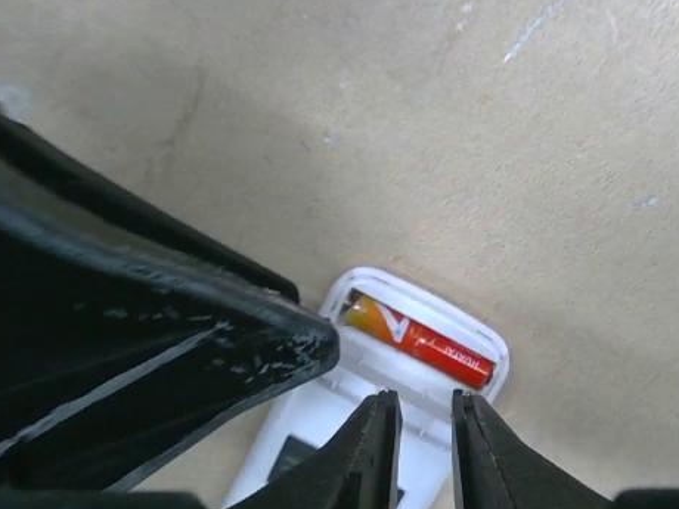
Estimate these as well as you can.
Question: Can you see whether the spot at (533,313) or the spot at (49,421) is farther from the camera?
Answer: the spot at (533,313)

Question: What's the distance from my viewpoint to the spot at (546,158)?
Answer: 6.8 in

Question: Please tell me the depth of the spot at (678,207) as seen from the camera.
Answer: 6.6 in

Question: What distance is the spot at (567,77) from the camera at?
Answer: 6.7 in

